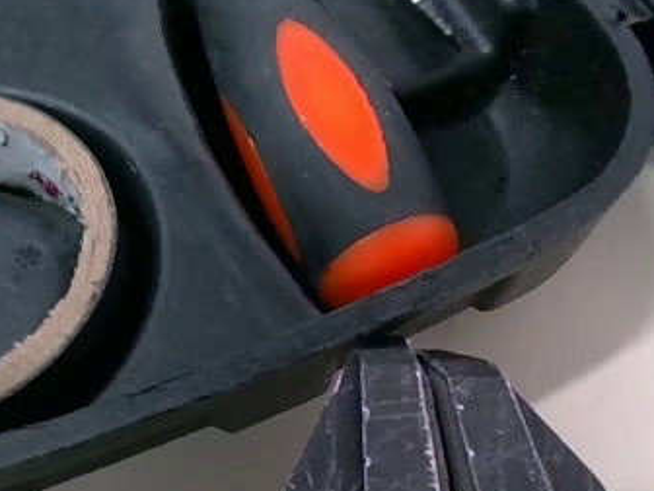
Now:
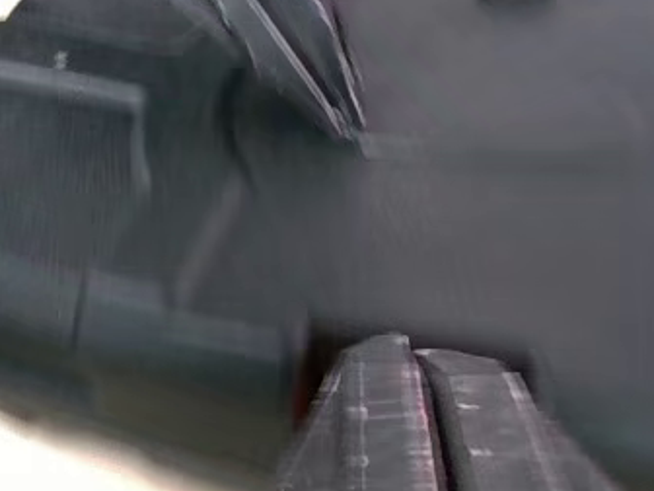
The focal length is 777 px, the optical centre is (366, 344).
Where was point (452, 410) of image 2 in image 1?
on the gripper
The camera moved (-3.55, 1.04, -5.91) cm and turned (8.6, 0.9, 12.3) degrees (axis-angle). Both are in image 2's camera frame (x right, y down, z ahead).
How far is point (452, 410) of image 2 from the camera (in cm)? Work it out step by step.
In image 1: it moves with the camera, so can't triangulate
Depth by eye ≈ 8.0 cm
